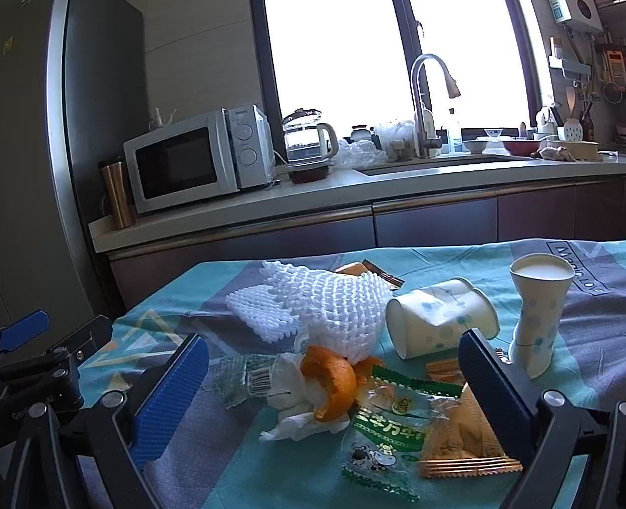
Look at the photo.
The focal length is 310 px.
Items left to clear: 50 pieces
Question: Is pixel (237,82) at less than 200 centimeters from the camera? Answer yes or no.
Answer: yes

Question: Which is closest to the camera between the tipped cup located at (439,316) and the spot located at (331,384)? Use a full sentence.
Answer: In the depth comparison of the tipped cup located at (439,316) and the spot located at (331,384), the closer one is the spot located at (331,384).

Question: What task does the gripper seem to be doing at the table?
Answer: It seems to be clearing used wrappers, cups and other rubbish off the table.

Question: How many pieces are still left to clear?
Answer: 50 pieces

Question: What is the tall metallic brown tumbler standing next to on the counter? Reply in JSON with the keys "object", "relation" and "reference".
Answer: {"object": "tumbler", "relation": "next to", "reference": "microwave"}

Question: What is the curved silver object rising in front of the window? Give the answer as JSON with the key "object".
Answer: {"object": "faucet"}

